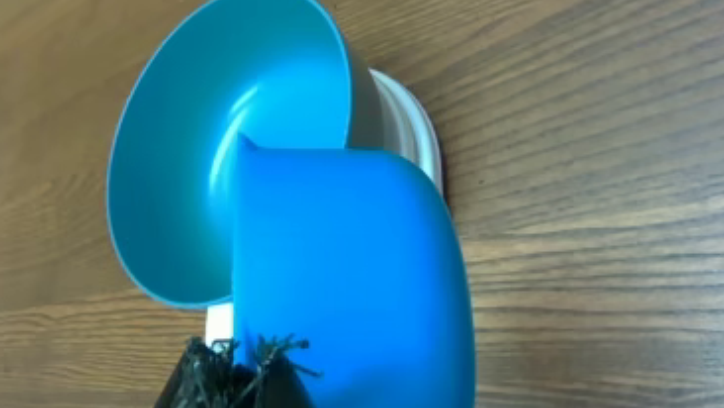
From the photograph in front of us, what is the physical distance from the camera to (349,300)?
0.11 meters

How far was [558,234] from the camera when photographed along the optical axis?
317 millimetres

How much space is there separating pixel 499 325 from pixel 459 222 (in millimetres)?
55

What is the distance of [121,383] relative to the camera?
450 mm

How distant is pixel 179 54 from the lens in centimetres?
35.8

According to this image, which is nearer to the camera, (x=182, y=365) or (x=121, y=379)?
(x=182, y=365)

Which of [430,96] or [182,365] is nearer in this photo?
[182,365]

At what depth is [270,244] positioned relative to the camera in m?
0.11

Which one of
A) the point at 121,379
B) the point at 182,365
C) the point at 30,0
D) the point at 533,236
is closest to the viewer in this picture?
the point at 182,365

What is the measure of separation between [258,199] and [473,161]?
0.25 meters

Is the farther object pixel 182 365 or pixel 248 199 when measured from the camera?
pixel 248 199

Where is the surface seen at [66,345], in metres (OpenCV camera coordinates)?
(-0.238, 0.115, 0.496)

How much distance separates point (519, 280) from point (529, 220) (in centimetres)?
2.9

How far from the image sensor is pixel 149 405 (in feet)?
1.41

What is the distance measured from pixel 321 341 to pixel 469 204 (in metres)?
0.25

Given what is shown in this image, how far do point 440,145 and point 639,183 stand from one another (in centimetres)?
10.0

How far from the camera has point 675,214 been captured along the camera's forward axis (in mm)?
294

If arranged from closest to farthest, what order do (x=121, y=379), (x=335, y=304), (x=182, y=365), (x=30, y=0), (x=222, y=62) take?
1. (x=182, y=365)
2. (x=335, y=304)
3. (x=222, y=62)
4. (x=121, y=379)
5. (x=30, y=0)

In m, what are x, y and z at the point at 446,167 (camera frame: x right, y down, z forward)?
(0.044, -0.020, 0.357)

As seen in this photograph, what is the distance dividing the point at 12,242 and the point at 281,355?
0.60m

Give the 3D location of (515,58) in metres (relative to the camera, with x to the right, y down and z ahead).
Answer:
(0.079, -0.078, 0.352)

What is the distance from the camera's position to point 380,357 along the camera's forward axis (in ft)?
0.34

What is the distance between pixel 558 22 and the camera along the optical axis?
344 millimetres
